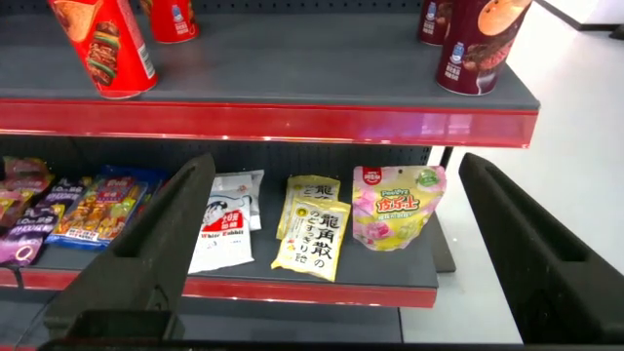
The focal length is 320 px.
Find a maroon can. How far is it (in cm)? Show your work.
Pixel: (479, 44)
Edge pixels: (448, 36), (509, 50)
Apparent size = sqrt((509 - 448)**2 + (50 - 36)**2) = 63 px
Real size ~ 6.0 cm
Depth = focal length * real size / apparent size = 320 * 6.0 / 63 = 30.5 cm
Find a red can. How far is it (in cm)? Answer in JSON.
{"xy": [102, 44], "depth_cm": 30.6}
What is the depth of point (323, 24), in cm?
51.8
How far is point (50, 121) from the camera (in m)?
0.365
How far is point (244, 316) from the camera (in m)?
1.015
